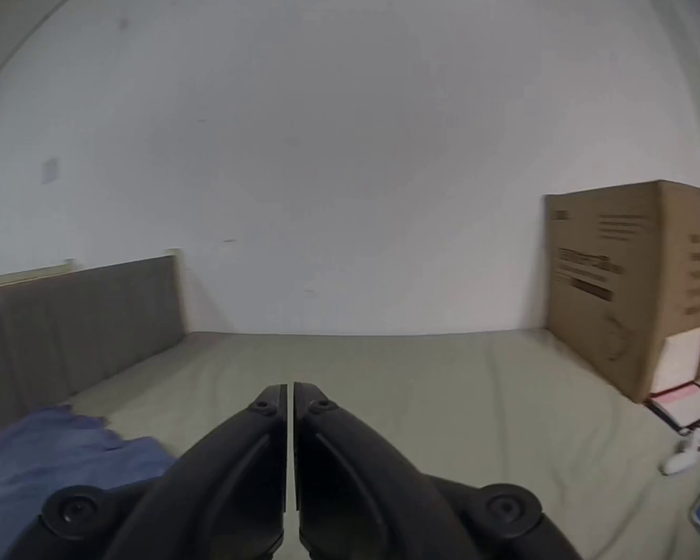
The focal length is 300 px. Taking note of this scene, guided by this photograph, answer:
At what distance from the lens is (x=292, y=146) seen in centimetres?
105.3

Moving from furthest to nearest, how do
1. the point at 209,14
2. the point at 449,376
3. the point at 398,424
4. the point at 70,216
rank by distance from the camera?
the point at 70,216, the point at 209,14, the point at 449,376, the point at 398,424

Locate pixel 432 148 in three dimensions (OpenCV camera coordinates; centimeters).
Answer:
(31.5, -46.4, 101.0)

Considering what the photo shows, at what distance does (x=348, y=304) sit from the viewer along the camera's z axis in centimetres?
114.0

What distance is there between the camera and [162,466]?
384mm

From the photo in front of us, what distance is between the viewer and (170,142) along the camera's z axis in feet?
3.578

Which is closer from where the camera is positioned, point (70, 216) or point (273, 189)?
point (273, 189)

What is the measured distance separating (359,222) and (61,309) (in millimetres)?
1017

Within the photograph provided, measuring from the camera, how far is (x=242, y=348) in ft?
3.277

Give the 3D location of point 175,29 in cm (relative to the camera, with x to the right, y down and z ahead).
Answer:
(-80.6, -127.7, 97.7)

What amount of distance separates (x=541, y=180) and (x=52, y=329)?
5.490ft

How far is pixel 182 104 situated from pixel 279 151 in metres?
0.554

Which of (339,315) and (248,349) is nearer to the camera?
(248,349)

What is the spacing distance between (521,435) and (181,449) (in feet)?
2.156

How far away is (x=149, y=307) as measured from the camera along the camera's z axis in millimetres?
942

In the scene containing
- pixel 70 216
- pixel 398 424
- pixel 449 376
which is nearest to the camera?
pixel 398 424

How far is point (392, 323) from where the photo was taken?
3.716 ft

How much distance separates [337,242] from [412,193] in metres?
0.327

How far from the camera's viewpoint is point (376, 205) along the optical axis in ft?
3.501

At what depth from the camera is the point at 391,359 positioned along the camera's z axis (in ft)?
2.960

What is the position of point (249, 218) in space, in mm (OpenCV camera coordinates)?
(-392, -245, 1120)

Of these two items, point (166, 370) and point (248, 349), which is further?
point (248, 349)

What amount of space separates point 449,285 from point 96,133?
1.944 m
